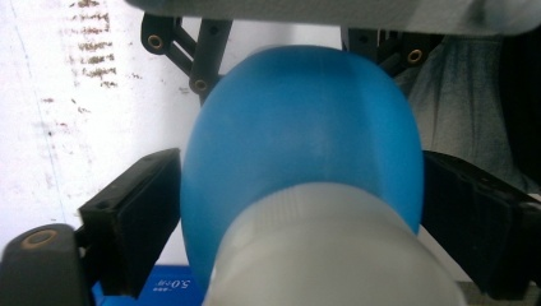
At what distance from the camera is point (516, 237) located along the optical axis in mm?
62

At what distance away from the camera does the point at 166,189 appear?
8.5 centimetres

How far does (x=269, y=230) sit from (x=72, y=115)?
0.927 feet

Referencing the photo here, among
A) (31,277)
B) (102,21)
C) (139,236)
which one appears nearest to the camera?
(31,277)

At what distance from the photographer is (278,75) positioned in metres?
0.072

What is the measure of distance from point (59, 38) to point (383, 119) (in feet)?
0.933

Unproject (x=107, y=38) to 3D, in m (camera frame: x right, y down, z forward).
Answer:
(-0.141, -0.099, 0.238)

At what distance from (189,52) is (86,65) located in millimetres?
191

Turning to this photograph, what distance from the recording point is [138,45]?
0.787 ft

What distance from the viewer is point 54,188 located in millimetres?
278

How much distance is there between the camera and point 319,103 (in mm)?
68

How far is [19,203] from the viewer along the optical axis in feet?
0.926

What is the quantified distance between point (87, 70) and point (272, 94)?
0.812ft

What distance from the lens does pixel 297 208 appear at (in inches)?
2.10

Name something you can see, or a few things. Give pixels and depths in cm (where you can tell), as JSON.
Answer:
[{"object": "bottle", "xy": [300, 139], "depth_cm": 6.5}, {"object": "white cap", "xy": [332, 254]}]

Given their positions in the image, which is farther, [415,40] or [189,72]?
[189,72]

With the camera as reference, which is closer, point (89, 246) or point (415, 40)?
point (89, 246)

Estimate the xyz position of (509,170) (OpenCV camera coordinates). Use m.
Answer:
(0.319, 0.023, 0.367)
